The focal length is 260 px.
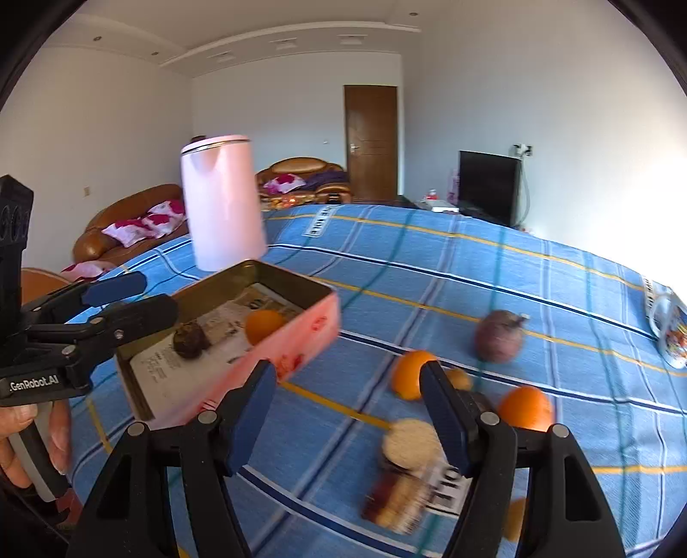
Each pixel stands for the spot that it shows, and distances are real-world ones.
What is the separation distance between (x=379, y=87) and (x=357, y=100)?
1.465 ft

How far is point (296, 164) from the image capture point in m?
3.503

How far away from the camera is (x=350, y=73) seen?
314.0 cm

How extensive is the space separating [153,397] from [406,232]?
39.9 cm

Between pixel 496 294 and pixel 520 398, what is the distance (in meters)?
0.198

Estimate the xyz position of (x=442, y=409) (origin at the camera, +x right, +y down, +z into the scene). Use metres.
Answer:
(0.034, 0.040, 0.082)

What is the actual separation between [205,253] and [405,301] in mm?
326

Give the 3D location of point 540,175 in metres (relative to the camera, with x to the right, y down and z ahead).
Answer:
(1.148, -0.712, 1.128)

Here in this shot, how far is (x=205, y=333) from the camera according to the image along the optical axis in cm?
25.8

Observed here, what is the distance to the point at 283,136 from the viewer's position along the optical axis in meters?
3.593

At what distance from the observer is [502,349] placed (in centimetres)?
19.1

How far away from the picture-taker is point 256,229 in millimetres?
420

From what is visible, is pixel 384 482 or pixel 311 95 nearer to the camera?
pixel 384 482

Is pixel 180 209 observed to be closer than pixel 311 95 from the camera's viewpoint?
Yes

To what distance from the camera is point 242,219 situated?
38.9 centimetres

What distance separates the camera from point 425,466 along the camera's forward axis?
0.117 metres
